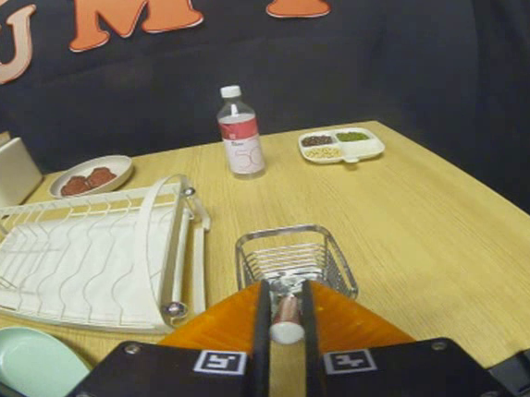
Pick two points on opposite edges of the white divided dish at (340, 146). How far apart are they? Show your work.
True size ≈ 17.3 cm
Edge pixels: (299, 145), (385, 145)
Size in the image = 385 - 299 = 86 px
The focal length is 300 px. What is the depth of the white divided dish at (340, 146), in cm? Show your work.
Depth = focal length * true size / size in the image = 300 * 17.3 / 86 = 60.3 cm
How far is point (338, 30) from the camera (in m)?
0.626
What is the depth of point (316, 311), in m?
0.108
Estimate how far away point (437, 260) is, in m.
0.294
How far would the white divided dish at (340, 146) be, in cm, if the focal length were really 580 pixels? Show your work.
Depth = focal length * true size / size in the image = 580 * 17.3 / 86 = 116.7 cm
